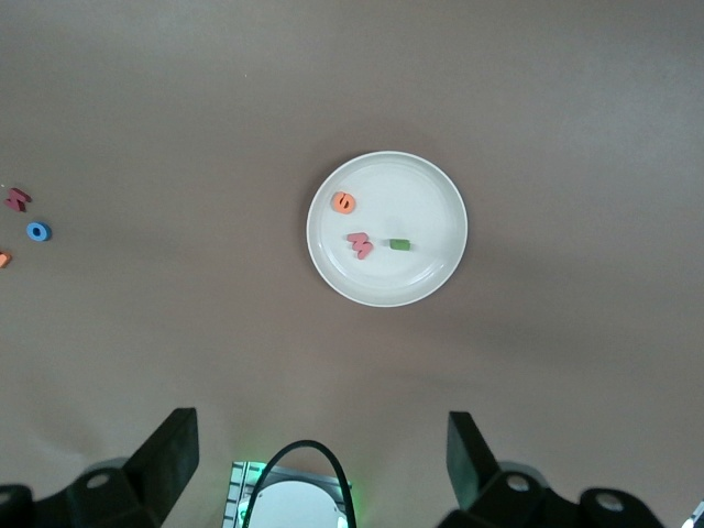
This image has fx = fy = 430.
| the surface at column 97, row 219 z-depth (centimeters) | 54.7 |
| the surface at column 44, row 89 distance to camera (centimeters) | 49.5 |
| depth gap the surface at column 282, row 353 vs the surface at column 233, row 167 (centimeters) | 8.7 |
